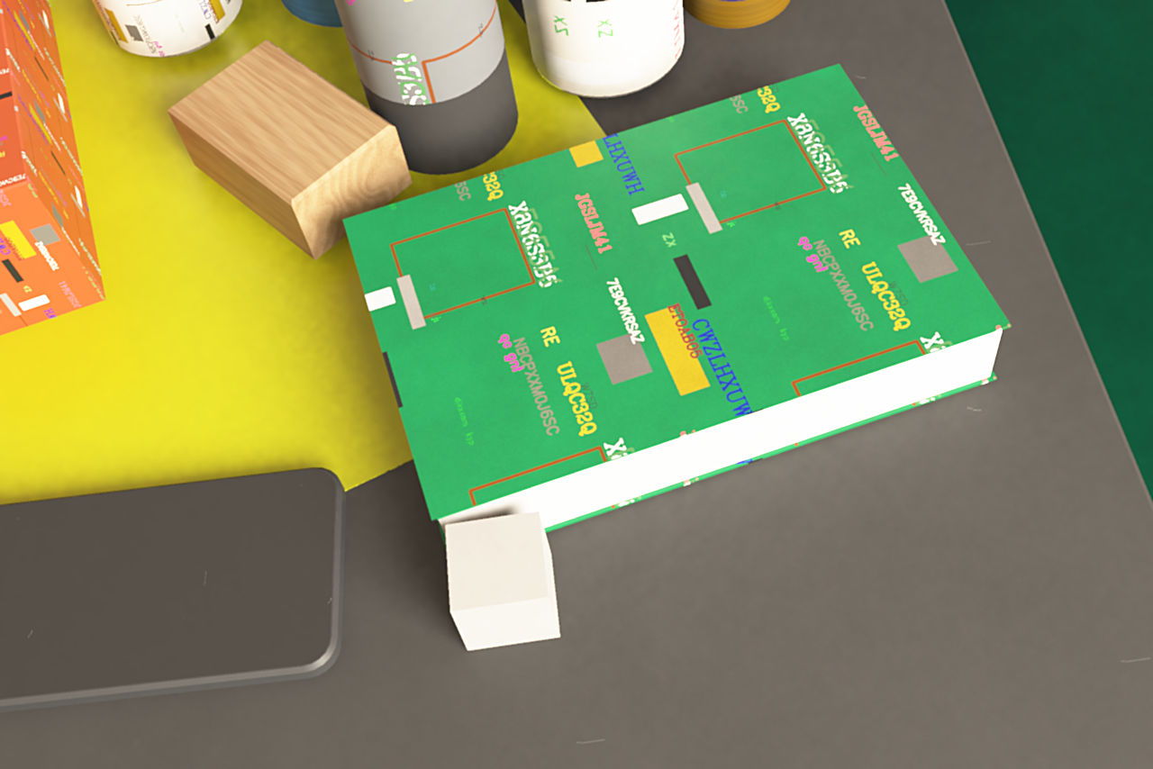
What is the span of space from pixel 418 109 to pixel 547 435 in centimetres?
15.9

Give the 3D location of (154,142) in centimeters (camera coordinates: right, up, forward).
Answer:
(-18.4, 10.5, 57.6)

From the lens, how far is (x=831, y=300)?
450 millimetres

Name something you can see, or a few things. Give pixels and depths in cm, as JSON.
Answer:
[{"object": "book", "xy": [667, 305], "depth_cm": 45.7}]

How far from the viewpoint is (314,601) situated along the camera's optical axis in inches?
17.11

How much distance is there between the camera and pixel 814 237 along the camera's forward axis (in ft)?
1.531

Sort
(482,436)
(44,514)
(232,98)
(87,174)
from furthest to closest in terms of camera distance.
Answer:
(87,174) > (232,98) > (44,514) > (482,436)

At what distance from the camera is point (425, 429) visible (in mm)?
439

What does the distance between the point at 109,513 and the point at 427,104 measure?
0.193 meters

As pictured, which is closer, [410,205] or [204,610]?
[204,610]

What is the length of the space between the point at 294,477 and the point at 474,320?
3.29 inches

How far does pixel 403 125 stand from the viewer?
0.527 meters

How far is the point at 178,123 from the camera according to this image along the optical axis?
1.765ft

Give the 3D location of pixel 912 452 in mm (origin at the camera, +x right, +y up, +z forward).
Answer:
(114, -23, 451)

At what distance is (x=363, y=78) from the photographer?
520 mm

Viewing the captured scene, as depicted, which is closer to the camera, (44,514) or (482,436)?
(482,436)

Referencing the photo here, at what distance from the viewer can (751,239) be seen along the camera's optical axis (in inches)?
18.46

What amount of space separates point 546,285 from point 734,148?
0.301 ft
